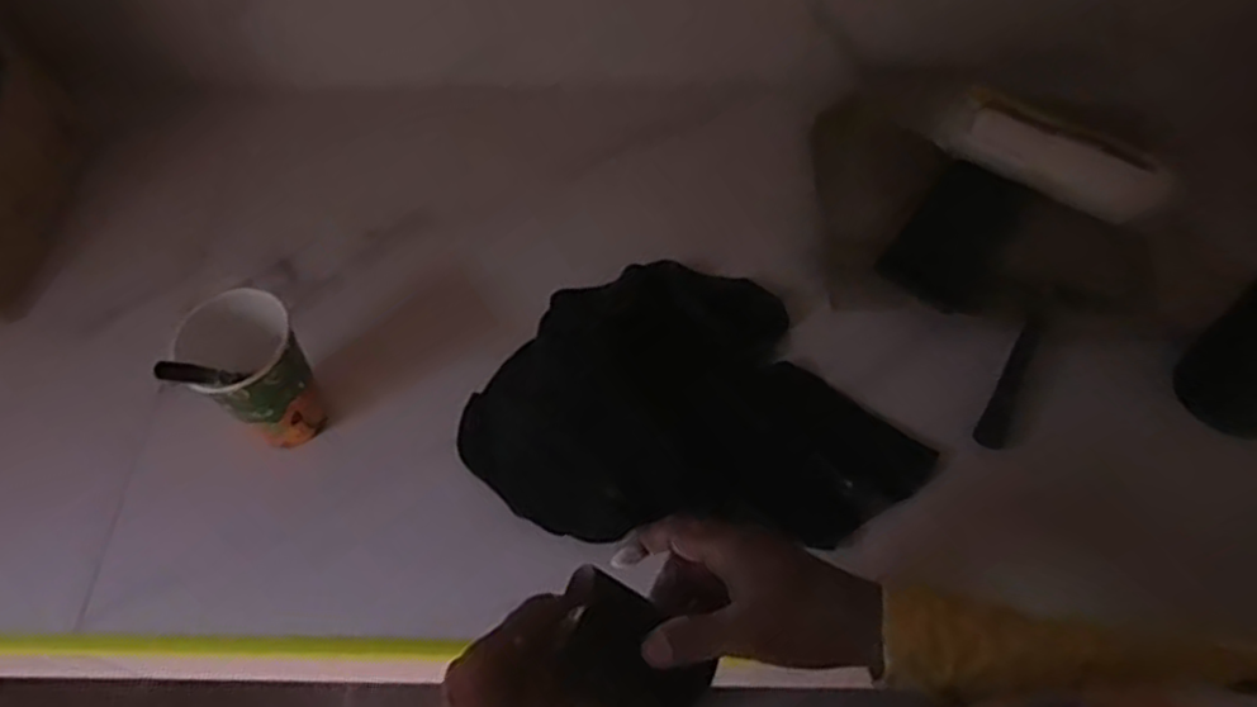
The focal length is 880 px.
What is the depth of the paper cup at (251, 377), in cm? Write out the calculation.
Edges: (178, 329), (327, 418)
Real span: about 14.0 cm
Span in pixels = sqrt((327 - 178)^2 + (418 - 329)^2) = 174 px
Depth = focal length * real span / span in pixels = 880 * 14.0 / 174 = 70.8 cm
